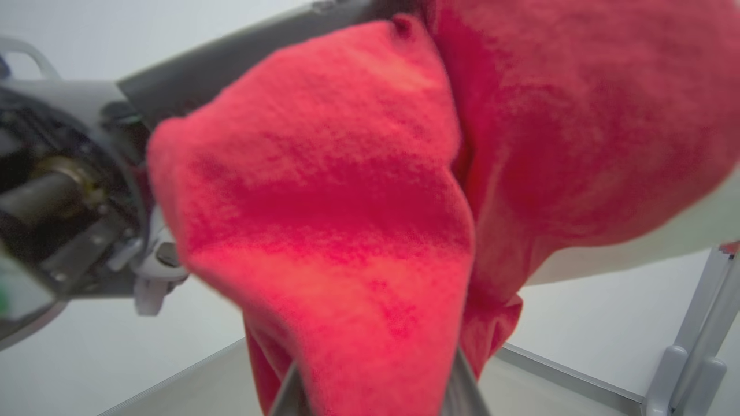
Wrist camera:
Tell me: the spot at pixel x=512, y=358 or the spot at pixel x=124, y=382, which is nearer the camera?

The spot at pixel x=124, y=382.

At what distance from the camera does the spot at pixel x=198, y=378 appear?

Approximately 28.5 in.

Would you say the spot at pixel x=183, y=14 or the spot at pixel x=493, y=365 is farther from the camera?

The spot at pixel x=493, y=365.

